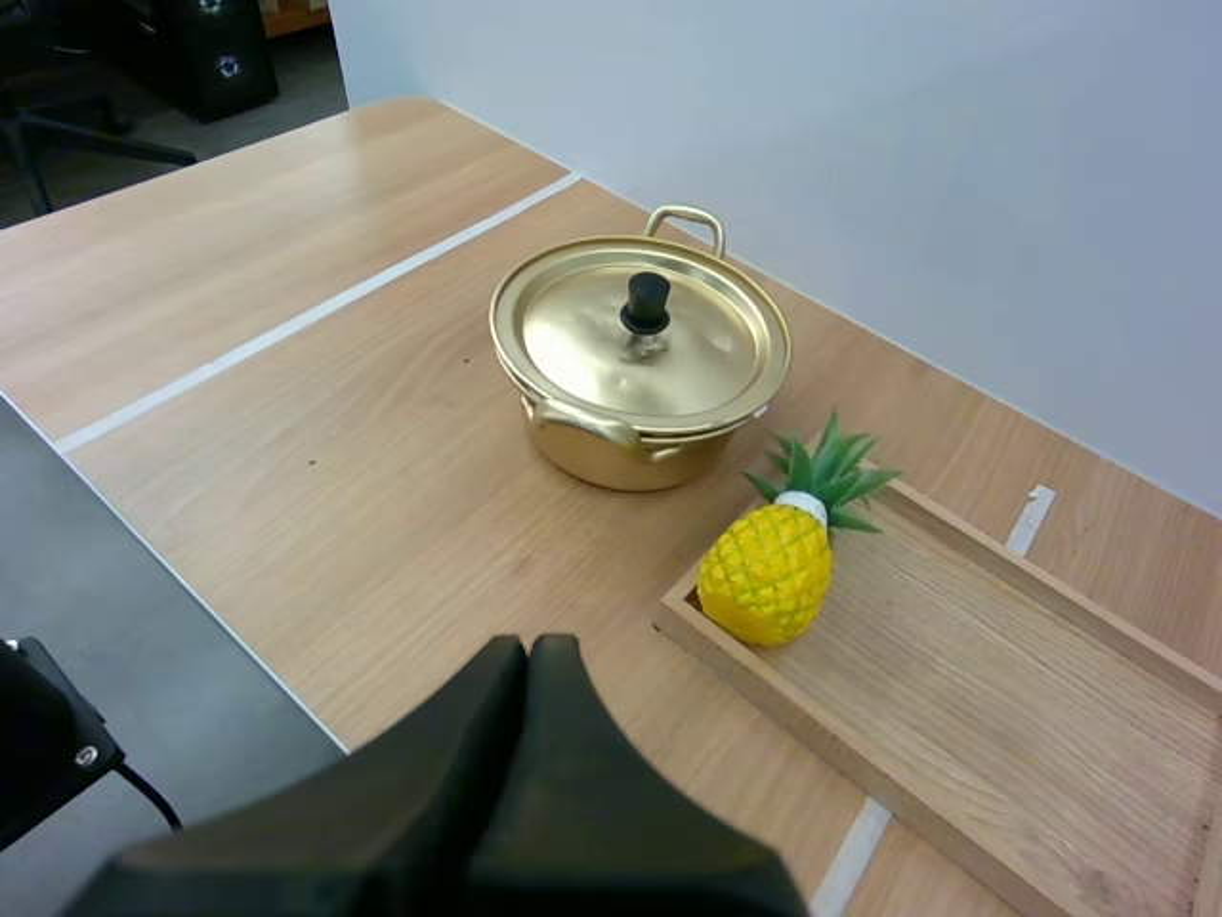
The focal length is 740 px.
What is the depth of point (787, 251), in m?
0.57
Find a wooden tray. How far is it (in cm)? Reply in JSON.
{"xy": [1012, 717], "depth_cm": 35.7}
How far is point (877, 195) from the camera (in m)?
0.50
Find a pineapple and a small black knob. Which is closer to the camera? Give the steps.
Pineapple: at (766, 574), depth ≈ 32.8 cm
Small black knob: at (642, 314), depth ≈ 40.2 cm
Comparison: 32.8 < 40.2
Answer: pineapple
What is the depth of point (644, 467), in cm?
39.9
